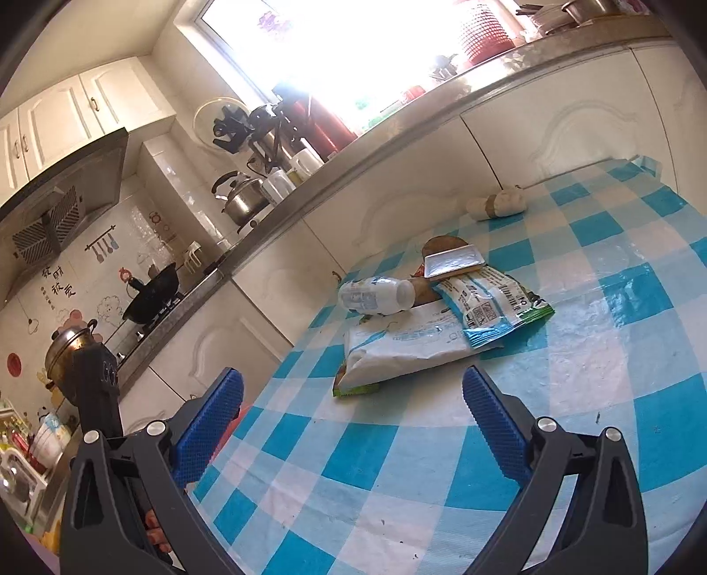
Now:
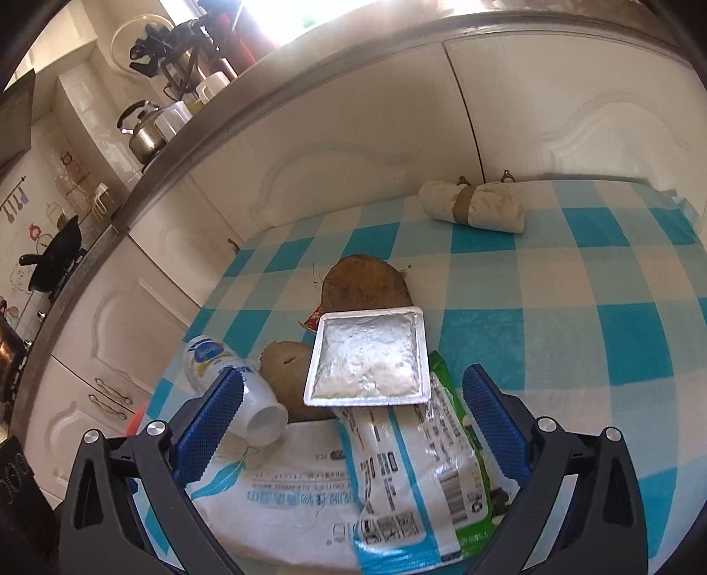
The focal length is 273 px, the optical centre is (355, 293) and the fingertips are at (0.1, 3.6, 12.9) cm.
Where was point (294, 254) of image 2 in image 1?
[393, 262]
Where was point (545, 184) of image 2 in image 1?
[540, 184]
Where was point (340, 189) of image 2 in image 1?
[416, 220]
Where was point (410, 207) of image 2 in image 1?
[463, 220]
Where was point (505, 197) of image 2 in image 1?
[511, 193]
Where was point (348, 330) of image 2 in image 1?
[440, 259]
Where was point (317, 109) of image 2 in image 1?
[393, 169]
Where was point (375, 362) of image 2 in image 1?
[456, 261]
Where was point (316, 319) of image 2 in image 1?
[421, 268]
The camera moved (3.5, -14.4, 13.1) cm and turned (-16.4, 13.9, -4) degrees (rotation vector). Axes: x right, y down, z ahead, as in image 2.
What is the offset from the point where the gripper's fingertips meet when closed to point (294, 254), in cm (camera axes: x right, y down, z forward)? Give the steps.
Match in image 1: (393, 262)
Lens distortion: small
Corrected for the turn = (393, 262) rotated by (16.4, -13.9, 4) degrees = (331, 179)
Shift in y = 179 - 254 = -75 px
Pixels from centre = 179 - 293 = -114 px
Depth = (focal length * move down - pixels from centre * move ahead) / shift = (273 * (-14.4) - (-114) * 13.1) / (-75) = (-3931.2 - (-1493.4)) / (-75) = -2437.8 / (-75) = 32.5 cm
Right of the camera = (x - centre x) * depth / focal length = (294 - 355) * 32.5 / 273 = -7.3 cm
Down from the camera = (y - centre y) * depth / focal length = (254 - 293) * 32.5 / 273 = -4.6 cm
From the fingertips = (right, down, depth) - fingertips = (-7.3, -4.6, 32.5) - (0.1, 3.6, 12.9) = (-7.4, -8.2, 19.6) cm
Between the fingers? no
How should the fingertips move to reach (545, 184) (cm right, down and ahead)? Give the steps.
Match in image 1: (540, 184)
Lens distortion: too large to triangulate
Estimated depth ≈ 21.7 cm
Right of the camera ≈ 19.9 cm
Down from the camera ≈ -11.3 cm
From the fingertips = (right, down, depth) - fingertips = (19.9, -11.3, 21.7) - (0.1, 3.6, 12.9) = (19.8, -14.9, 8.8) cm
Between the fingers? no
